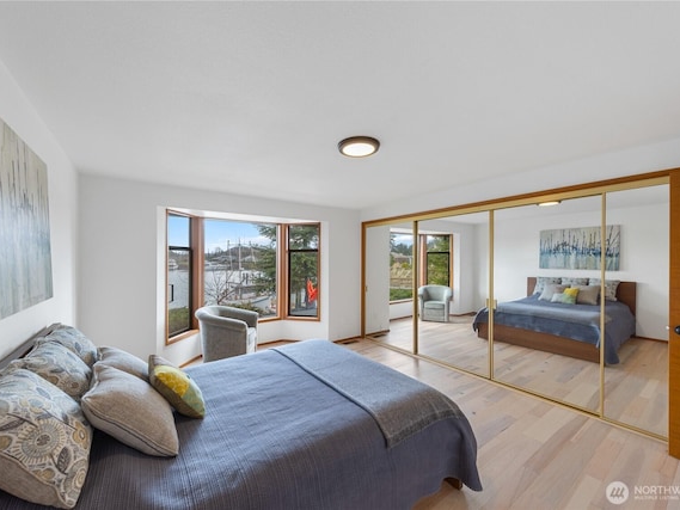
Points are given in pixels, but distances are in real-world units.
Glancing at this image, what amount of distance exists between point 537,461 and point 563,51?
2.53 m

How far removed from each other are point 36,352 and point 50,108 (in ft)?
4.68

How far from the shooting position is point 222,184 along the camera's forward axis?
11.4ft

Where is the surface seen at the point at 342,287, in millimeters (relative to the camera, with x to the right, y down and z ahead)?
(36, 568, 5135)

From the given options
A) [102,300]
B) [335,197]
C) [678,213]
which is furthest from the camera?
[335,197]

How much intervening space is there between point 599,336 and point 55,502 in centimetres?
379

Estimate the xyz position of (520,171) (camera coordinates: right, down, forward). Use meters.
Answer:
(1.89, -0.88, 3.11)

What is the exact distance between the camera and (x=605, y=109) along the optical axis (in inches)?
72.2

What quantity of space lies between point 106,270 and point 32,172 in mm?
1824

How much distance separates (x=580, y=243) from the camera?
9.42 feet

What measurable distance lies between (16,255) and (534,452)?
3.45 metres

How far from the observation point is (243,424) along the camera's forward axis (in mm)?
1554

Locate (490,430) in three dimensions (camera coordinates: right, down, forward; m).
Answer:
(1.26, 1.48, 2.49)

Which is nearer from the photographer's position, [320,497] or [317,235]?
[320,497]

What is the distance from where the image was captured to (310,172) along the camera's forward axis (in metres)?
3.01

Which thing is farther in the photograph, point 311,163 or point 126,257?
point 126,257

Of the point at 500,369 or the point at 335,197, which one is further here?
the point at 335,197

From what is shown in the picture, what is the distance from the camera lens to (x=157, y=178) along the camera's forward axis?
10.5 feet

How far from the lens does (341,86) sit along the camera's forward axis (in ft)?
5.02

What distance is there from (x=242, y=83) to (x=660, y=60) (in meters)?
1.99

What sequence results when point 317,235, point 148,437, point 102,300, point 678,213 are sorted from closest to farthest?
1. point 148,437
2. point 678,213
3. point 102,300
4. point 317,235

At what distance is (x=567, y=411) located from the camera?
2.78 meters

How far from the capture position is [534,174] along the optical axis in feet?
10.0
